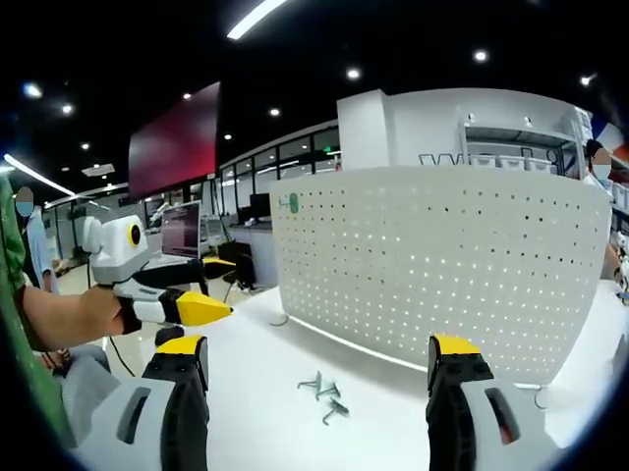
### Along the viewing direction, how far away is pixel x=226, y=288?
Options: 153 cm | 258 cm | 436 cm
258 cm

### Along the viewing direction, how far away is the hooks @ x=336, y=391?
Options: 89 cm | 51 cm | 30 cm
30 cm

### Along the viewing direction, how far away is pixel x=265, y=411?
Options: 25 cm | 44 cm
25 cm

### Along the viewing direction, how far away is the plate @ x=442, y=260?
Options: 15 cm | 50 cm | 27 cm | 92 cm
27 cm

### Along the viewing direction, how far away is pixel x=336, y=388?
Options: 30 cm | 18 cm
30 cm

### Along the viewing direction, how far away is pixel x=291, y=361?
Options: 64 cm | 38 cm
38 cm

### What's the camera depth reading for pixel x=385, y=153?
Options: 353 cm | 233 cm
233 cm

